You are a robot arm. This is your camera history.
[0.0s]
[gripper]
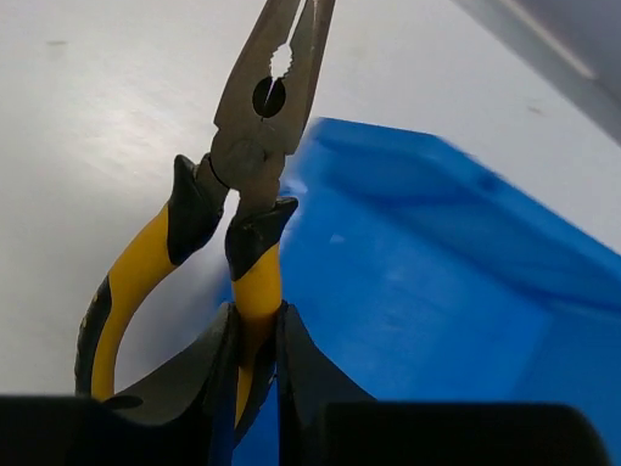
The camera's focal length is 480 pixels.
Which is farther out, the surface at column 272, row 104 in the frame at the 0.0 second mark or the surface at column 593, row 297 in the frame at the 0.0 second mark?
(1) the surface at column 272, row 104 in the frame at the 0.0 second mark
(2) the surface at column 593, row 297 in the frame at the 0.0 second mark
(2) the surface at column 593, row 297 in the frame at the 0.0 second mark

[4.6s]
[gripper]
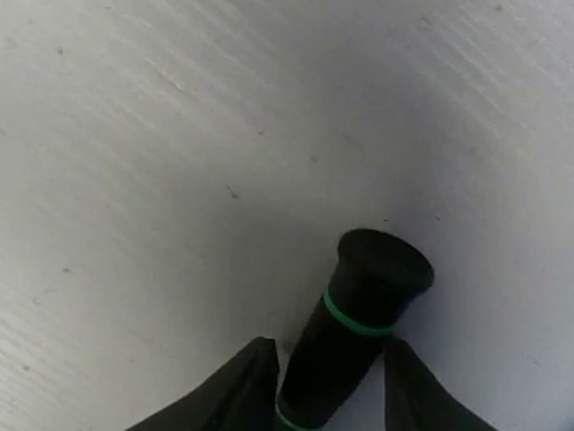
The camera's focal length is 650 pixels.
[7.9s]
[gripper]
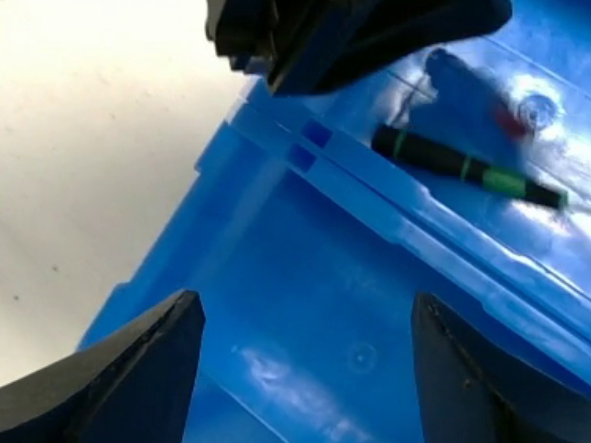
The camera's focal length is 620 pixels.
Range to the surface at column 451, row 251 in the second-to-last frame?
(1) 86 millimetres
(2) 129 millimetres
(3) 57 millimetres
(2) 129 millimetres

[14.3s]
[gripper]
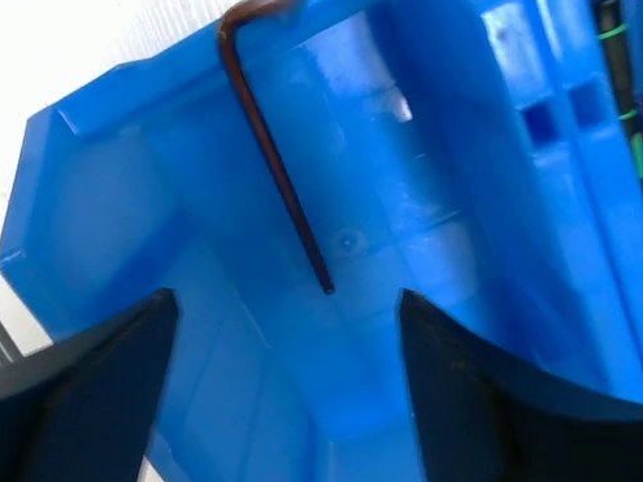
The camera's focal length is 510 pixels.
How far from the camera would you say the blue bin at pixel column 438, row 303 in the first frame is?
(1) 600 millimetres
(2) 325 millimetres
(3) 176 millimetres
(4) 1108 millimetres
(2) 325 millimetres

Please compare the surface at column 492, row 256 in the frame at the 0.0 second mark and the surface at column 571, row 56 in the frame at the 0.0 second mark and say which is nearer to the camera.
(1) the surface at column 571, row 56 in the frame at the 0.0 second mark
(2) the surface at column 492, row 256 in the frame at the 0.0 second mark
(2) the surface at column 492, row 256 in the frame at the 0.0 second mark

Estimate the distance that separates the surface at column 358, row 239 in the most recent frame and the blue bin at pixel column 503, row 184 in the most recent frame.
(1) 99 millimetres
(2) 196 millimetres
(1) 99 millimetres

